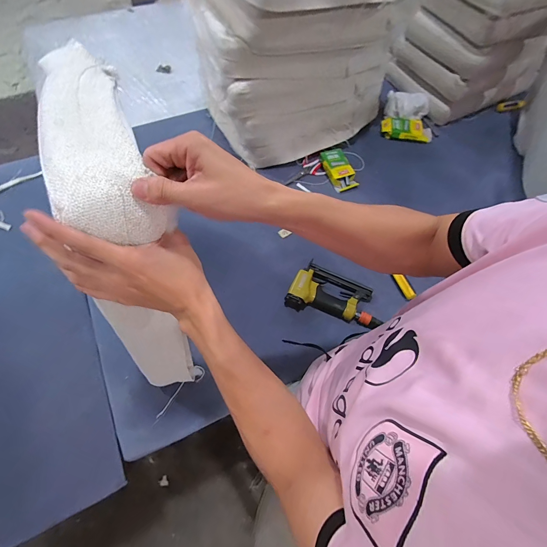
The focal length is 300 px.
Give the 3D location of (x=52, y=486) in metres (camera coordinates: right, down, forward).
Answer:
(-0.438, 0.422, 0.586)

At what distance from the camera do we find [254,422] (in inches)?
12.47

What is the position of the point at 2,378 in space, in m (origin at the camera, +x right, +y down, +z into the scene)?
(-0.609, 0.235, 0.662)

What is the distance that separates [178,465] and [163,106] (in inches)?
59.14

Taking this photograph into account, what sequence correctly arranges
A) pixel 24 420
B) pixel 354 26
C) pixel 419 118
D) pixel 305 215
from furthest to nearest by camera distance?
pixel 419 118 → pixel 354 26 → pixel 24 420 → pixel 305 215

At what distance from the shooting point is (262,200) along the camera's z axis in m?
0.274

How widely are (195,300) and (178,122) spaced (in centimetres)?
96.7

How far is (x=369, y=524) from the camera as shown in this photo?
0.186 m

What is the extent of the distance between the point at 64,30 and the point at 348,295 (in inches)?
69.89

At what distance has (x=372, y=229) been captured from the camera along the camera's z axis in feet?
1.083

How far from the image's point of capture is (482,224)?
29.2 centimetres

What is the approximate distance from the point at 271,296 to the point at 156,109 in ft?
3.411

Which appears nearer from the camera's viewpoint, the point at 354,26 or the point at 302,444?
the point at 302,444

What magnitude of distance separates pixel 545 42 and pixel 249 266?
4.104ft

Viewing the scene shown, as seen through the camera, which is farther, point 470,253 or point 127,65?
point 127,65

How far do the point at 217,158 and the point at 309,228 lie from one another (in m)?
0.119

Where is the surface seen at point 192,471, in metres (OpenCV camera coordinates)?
(-0.330, 0.806, 1.203)

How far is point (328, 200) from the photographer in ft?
1.000

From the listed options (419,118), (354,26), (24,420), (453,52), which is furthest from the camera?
(419,118)

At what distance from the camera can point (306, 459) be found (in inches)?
12.36

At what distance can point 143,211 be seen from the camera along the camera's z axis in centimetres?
27.5

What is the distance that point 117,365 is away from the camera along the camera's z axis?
68.0cm

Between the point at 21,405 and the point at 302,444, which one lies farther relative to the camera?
the point at 21,405
